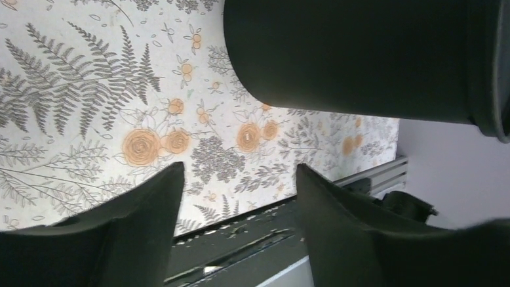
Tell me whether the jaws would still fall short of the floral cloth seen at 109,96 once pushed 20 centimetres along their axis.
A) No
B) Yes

A) No

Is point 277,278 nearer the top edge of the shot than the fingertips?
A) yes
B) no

B) no

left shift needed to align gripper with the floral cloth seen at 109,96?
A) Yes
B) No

A) Yes

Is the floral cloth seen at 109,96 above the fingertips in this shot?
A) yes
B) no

A) yes

